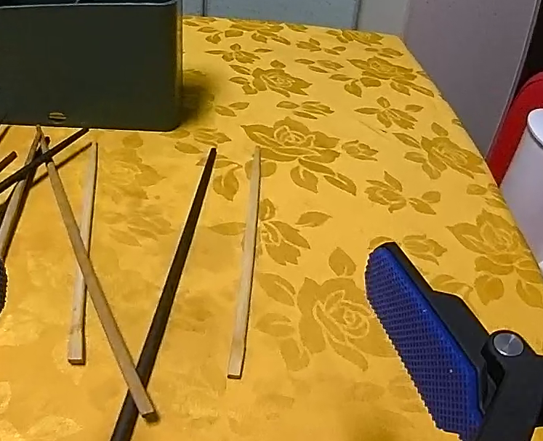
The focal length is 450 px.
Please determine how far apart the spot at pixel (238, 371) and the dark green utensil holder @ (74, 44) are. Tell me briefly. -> Approximately 26 cm.
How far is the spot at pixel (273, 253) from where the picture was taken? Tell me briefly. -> 29 cm or so.
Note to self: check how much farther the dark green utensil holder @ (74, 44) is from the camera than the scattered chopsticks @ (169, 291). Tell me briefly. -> by 5 cm
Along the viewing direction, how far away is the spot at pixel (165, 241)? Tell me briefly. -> About 28 cm.
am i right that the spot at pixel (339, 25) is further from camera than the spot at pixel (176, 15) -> yes
